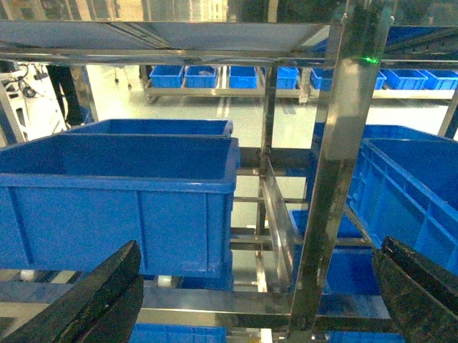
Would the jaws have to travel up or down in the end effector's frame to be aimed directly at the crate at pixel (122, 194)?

Down

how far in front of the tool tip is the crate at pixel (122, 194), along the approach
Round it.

Around 27 centimetres

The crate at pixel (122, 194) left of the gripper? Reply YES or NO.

YES

